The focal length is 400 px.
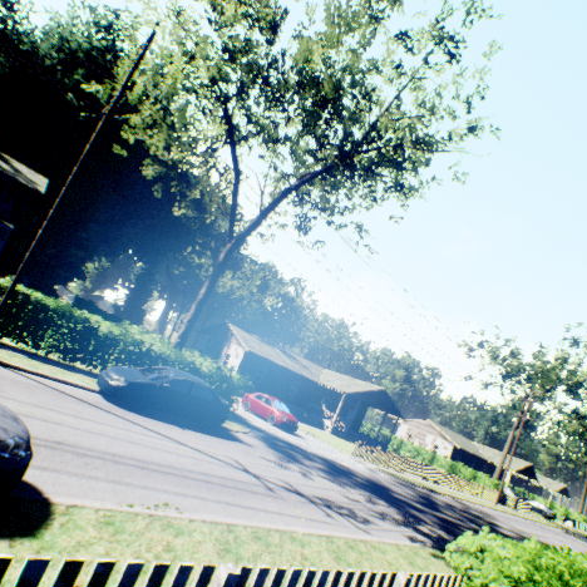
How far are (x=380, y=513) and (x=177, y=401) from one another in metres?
8.17

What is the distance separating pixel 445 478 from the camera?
1331 inches

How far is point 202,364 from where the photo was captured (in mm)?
20011

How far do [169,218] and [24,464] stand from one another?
51.2 meters

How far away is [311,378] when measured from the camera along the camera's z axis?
4301 cm

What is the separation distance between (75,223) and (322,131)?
38868 mm

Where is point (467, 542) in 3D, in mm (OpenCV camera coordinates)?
(2586, 3713, 5516)

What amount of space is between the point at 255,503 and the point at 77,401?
6161 millimetres

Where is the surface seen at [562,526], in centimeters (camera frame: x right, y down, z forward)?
(3521, 3051, 4815)

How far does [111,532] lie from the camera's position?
5.10 metres

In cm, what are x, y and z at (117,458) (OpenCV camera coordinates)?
(-366, 348, 824)

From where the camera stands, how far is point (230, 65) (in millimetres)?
18652

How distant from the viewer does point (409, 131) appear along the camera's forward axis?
801 inches

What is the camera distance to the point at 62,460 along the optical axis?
7.04 meters

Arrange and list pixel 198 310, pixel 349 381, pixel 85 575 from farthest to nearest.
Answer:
pixel 349 381 → pixel 198 310 → pixel 85 575

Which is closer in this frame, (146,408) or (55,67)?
(146,408)

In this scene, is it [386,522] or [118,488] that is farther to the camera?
[386,522]

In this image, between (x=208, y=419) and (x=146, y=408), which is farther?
(x=208, y=419)

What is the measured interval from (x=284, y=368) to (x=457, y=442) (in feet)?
113

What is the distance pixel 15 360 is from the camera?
1316 centimetres

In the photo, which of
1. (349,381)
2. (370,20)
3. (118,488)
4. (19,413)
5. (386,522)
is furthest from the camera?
(349,381)

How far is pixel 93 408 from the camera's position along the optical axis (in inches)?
455

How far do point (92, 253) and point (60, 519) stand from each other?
50.1m
